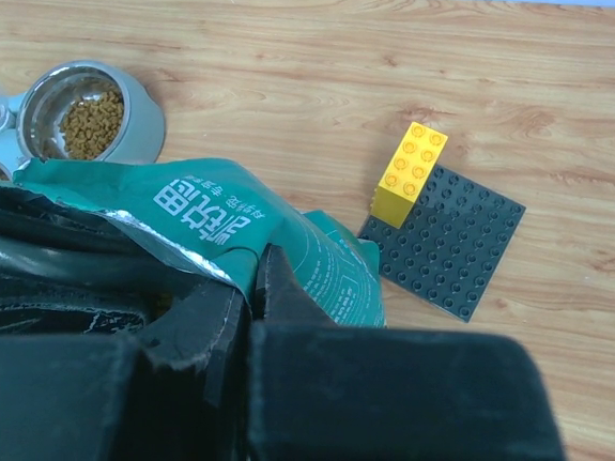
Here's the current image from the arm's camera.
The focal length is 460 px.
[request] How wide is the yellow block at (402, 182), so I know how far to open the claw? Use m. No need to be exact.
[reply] 0.03 m
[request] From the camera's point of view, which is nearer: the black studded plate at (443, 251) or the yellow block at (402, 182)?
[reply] the yellow block
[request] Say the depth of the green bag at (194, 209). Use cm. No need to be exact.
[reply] 15 cm
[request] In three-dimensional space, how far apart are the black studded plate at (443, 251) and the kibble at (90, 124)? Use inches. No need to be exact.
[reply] 16 in
